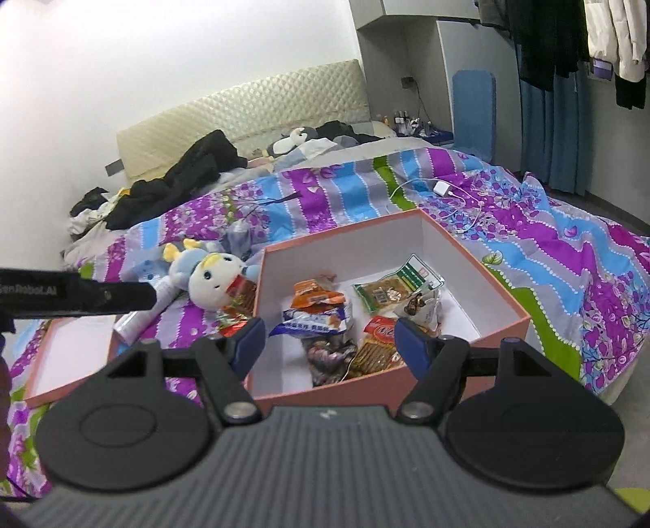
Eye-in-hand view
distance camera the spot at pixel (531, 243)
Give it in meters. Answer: roughly 0.53 meters
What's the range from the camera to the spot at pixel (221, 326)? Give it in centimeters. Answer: roughly 55 centimeters
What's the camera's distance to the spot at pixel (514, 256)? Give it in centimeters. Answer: roughly 52 centimeters
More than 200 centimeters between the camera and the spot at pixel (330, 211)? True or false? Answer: false
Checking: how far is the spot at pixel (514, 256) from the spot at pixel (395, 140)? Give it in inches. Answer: roughly 36 inches
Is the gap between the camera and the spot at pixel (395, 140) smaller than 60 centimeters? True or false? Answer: false
